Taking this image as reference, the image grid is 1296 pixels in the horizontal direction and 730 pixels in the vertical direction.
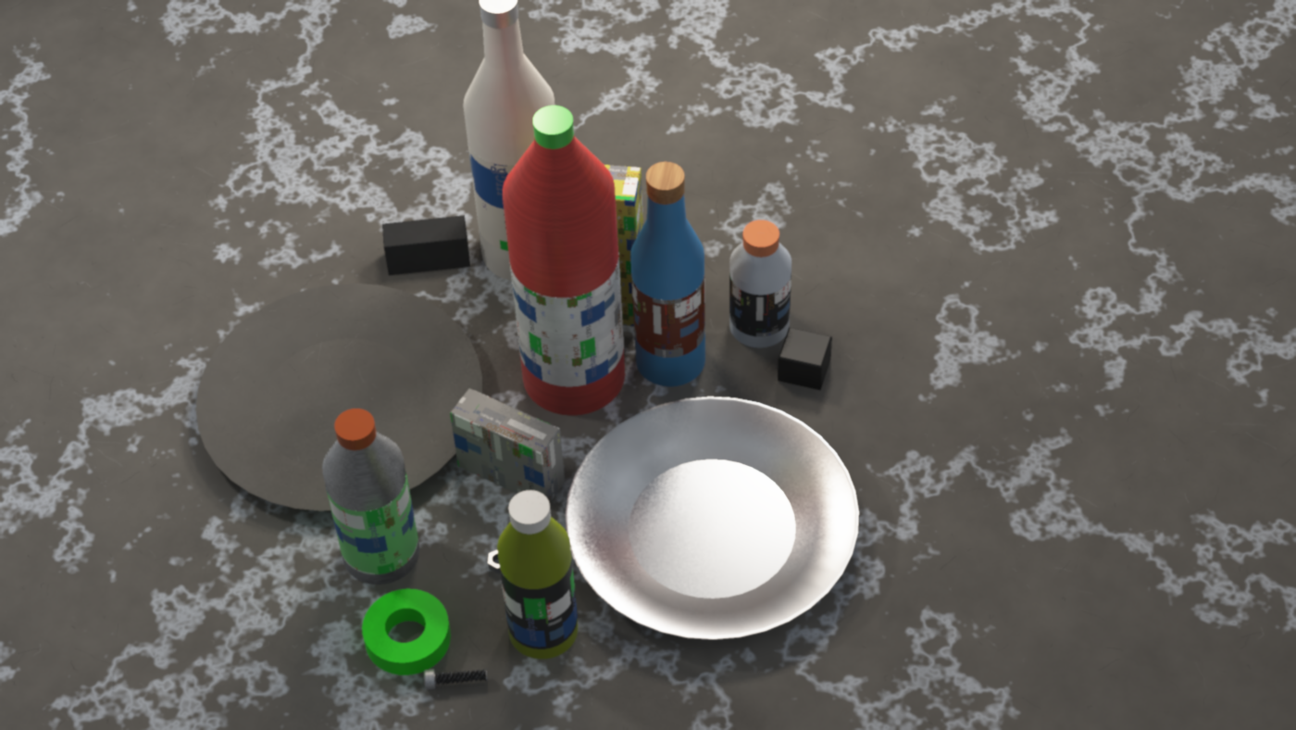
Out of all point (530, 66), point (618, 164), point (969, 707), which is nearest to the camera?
point (969, 707)

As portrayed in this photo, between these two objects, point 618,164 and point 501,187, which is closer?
point 501,187

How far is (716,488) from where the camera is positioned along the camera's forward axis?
1.91 metres

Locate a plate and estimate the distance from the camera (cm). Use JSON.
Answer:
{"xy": [325, 373], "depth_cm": 199.1}

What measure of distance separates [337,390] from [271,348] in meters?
0.07

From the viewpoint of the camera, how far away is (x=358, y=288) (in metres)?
2.03

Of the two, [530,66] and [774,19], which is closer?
[530,66]

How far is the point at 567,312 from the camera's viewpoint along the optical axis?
1854 millimetres

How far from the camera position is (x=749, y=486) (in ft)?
6.25

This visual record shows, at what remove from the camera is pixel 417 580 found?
186.3cm

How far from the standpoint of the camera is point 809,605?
1.81 m

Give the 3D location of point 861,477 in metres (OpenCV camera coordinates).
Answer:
(0.176, 0.093, 1.914)

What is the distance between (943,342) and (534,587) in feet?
1.54

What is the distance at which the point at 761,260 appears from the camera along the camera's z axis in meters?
1.93

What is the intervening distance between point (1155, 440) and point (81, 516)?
0.89 metres

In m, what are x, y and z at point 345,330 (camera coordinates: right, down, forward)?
(-0.263, -0.030, 2.017)

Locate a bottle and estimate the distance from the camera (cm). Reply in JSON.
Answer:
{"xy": [565, 270], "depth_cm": 181.3}

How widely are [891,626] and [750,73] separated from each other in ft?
2.05

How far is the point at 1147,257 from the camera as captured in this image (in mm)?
2054
